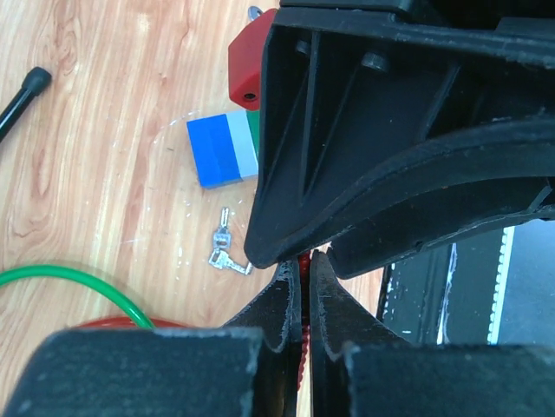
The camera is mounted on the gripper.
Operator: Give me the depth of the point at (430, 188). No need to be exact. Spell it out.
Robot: Eight centimetres.
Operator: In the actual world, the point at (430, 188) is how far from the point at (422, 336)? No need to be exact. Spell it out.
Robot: Thirty-six centimetres.
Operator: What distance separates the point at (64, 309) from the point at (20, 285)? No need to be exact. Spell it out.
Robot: Five centimetres.
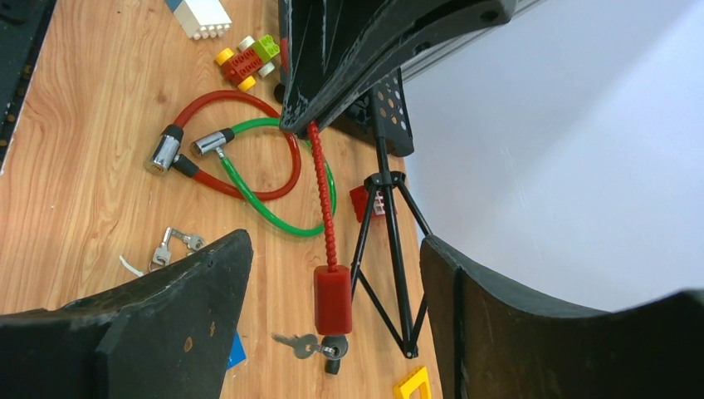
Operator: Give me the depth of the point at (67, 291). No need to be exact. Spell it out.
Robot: Thirty centimetres.
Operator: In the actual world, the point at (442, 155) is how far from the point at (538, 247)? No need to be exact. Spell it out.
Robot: Thirty centimetres.
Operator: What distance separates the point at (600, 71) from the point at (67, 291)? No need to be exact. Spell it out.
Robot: Eighty-nine centimetres.
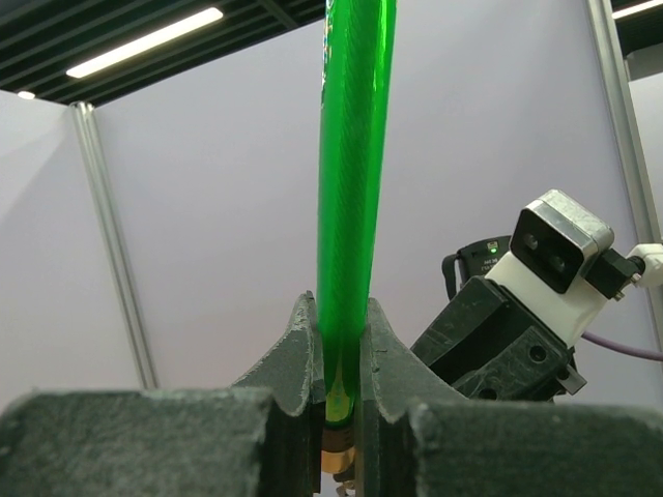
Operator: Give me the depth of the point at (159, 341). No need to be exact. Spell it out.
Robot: One hundred one centimetres.
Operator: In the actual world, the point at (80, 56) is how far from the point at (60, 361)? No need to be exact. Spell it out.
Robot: Two hundred ninety-three centimetres.
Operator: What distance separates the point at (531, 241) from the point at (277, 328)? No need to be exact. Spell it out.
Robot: Seventy-four centimetres.
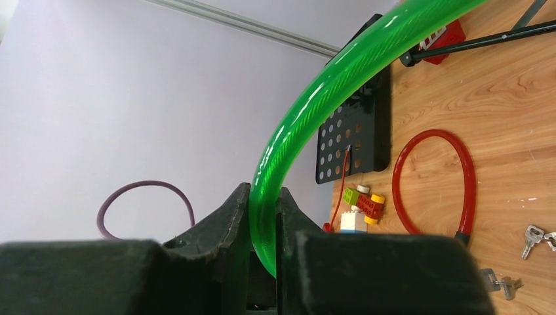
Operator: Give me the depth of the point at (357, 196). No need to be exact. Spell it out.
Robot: Sixty-four centimetres.
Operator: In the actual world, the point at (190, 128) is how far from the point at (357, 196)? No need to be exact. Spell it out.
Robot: Forty-nine centimetres.
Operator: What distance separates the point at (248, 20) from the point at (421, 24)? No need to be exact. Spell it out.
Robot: Ninety centimetres.
